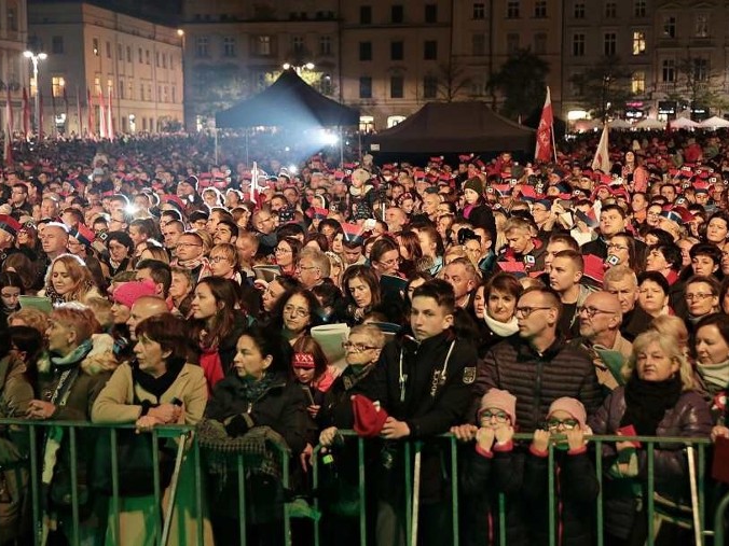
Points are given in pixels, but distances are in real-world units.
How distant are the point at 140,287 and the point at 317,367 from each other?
6.24 feet

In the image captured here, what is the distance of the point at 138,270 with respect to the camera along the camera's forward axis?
8.48 meters

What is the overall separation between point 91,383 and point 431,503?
186 cm

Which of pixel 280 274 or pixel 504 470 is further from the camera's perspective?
pixel 280 274

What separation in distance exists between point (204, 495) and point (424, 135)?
2728 cm

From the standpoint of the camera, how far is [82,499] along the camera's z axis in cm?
573

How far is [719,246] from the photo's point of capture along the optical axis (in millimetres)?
10348

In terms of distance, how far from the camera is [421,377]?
19.1ft

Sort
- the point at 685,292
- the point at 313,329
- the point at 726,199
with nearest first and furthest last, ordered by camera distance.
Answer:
the point at 313,329, the point at 685,292, the point at 726,199

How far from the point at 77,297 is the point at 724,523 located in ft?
15.9

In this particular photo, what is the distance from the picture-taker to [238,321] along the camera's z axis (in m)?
7.06

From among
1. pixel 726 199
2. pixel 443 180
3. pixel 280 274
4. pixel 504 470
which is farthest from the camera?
pixel 443 180

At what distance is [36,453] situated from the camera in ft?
18.5

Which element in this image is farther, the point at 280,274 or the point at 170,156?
the point at 170,156

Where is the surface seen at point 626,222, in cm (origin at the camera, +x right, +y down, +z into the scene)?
(263, -51, 1176)

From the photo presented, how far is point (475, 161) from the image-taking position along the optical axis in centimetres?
3073

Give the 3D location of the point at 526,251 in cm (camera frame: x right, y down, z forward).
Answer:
(146, -19, 1052)

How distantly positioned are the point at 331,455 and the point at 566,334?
2412mm

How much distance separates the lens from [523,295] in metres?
6.02

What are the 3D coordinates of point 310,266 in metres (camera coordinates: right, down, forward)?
(-0.40, -0.05, 8.59)

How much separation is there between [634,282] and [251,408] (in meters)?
3.09

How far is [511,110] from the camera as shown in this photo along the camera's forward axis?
253 feet

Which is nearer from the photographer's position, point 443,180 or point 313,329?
point 313,329
